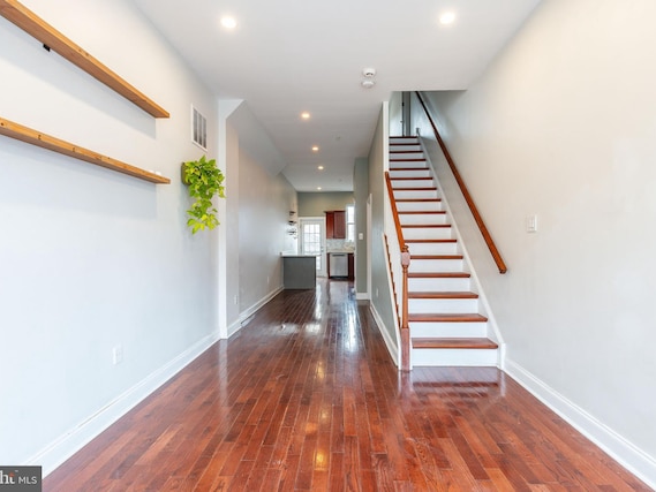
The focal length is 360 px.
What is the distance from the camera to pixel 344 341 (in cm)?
405

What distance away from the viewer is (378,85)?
380 centimetres

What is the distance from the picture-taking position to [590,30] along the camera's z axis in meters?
2.05

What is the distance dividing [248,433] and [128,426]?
2.46 feet

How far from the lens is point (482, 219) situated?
357 centimetres

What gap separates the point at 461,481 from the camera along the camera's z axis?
1.65 m

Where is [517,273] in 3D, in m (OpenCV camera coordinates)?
(1.55, 0.23, 2.89)

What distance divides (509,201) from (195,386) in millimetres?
2991

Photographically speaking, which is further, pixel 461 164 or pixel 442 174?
pixel 442 174

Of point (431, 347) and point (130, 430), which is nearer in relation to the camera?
point (130, 430)

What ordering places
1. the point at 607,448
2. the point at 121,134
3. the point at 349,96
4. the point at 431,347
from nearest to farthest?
the point at 607,448
the point at 121,134
the point at 431,347
the point at 349,96

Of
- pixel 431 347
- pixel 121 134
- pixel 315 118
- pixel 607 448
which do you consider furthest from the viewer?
pixel 315 118

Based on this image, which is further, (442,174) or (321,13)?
(442,174)

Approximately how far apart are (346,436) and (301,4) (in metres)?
2.84

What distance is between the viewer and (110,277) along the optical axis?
7.24ft

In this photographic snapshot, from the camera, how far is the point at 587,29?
81.7 inches

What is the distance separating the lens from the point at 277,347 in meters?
3.84

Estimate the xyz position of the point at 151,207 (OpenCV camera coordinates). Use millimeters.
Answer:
(-1312, -284, 2654)

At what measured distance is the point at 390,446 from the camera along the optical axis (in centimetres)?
193

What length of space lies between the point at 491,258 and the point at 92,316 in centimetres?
319

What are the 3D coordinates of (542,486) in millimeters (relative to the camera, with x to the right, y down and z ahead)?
(976, 1095, 1606)

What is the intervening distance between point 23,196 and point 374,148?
4763 mm

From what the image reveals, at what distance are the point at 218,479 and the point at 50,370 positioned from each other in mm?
984
